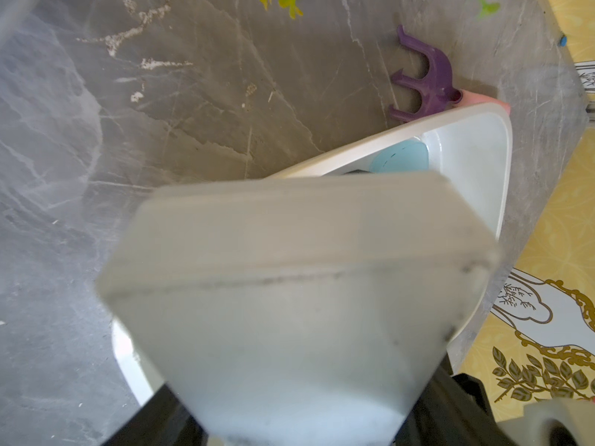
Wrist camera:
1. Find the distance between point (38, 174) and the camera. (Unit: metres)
Roughly 0.15 m
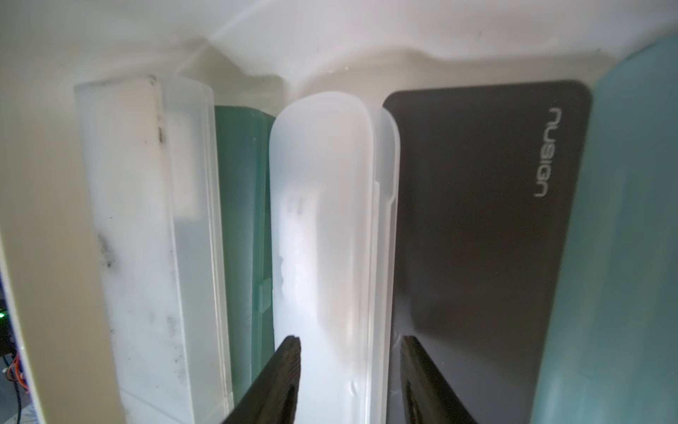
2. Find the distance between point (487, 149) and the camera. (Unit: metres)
Roughly 0.09 m
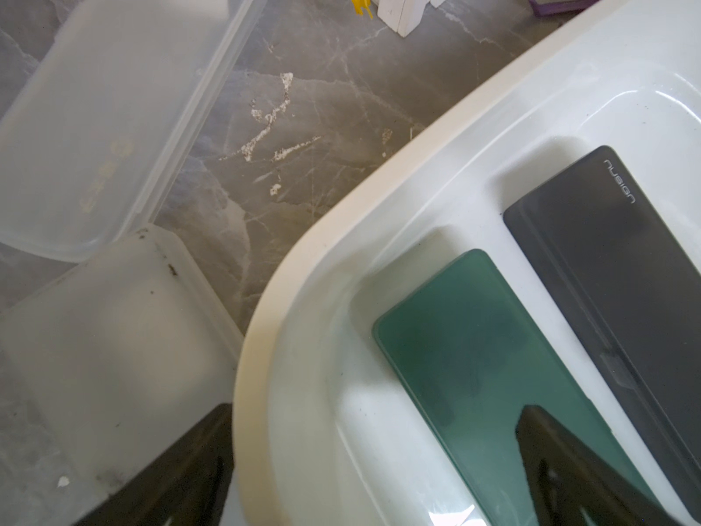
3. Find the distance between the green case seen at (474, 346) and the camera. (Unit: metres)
Roughly 0.14 m
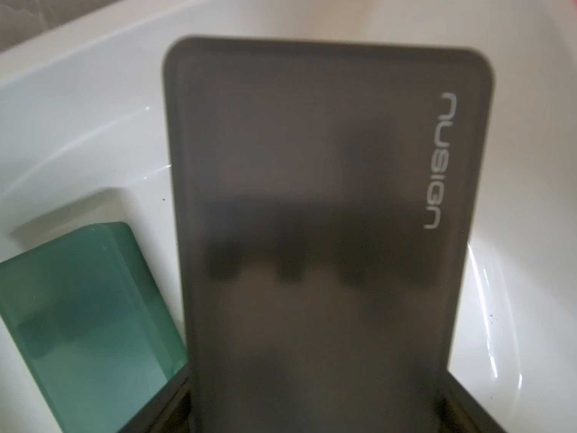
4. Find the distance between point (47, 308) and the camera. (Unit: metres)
Roughly 0.16 m
